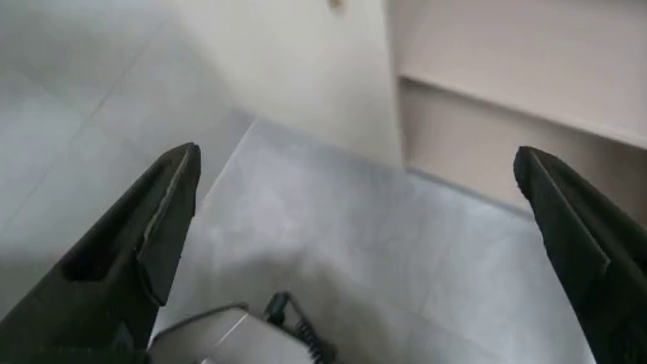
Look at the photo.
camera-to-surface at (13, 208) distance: 67.5 centimetres
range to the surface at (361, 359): 81.0 centimetres
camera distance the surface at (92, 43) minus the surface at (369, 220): -24.7 centimetres
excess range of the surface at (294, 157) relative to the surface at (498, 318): 21.5 centimetres
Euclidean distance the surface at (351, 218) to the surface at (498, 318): 34.3 centimetres
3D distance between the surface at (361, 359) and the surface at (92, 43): 72.6 centimetres
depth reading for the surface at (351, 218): 90.0 centimetres
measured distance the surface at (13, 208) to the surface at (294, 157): 53.8 centimetres
